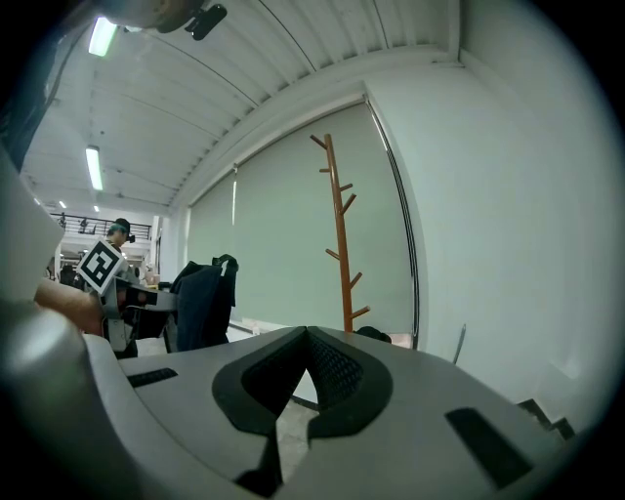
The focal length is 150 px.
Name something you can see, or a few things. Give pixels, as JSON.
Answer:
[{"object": "cap", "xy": [121, 223]}]

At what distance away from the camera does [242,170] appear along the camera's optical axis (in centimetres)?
148.4

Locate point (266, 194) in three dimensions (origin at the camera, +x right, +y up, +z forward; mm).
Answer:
(-424, 520, 1284)

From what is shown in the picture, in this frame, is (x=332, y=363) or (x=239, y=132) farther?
(x=239, y=132)

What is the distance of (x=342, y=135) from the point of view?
37.99 inches

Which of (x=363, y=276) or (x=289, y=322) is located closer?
(x=363, y=276)

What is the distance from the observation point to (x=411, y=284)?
769 mm

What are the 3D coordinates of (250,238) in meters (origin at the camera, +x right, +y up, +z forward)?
(-0.588, 0.117, 1.351)

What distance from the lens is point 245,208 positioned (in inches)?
55.47

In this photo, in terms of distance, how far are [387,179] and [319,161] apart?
52.8cm

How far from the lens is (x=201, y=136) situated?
1.34m

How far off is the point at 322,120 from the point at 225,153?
1.25 m

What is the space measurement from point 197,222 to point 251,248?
1.46 meters

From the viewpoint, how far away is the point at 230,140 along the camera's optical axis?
1388 millimetres

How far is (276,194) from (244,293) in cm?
99.6

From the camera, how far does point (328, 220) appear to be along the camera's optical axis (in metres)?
1.01

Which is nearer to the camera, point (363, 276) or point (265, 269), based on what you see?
point (363, 276)

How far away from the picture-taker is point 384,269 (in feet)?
2.77
